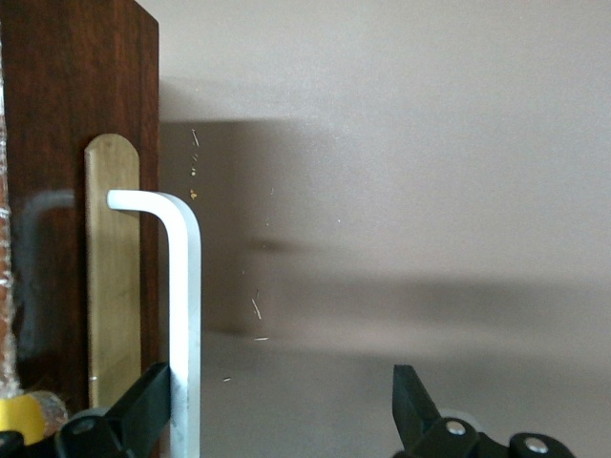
Please report the distance between the lens and the white bar handle. Give it in centimeters.
Answer: The photo places the white bar handle at a depth of 14.0 cm.
how far r the fingers from the yellow block
Give it in centimeters.
Answer: Straight-line range from the fingertips to the yellow block: 9.5 cm.
Tell me if the white bar handle is further right than the fingers.
Answer: no
My camera shows the white bar handle; should I move up or down in this frame to point straight at it?
Answer: In the camera picture, the vertical way to aim at the white bar handle is up.
